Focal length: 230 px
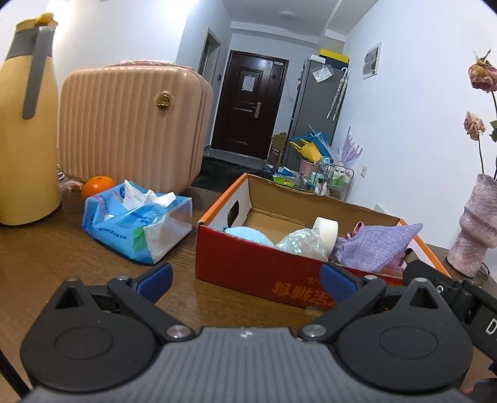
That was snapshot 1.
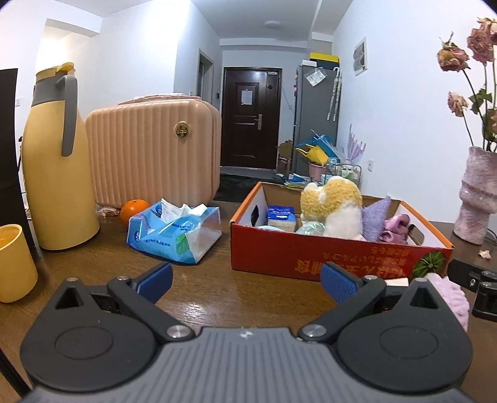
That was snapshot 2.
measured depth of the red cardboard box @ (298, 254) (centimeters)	28.2
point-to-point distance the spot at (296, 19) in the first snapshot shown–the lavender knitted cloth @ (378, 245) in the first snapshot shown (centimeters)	411.1
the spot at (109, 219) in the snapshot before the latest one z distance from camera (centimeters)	25.1
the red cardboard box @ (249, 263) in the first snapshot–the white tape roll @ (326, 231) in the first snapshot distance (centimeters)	13.9
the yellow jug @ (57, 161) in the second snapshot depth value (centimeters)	26.2
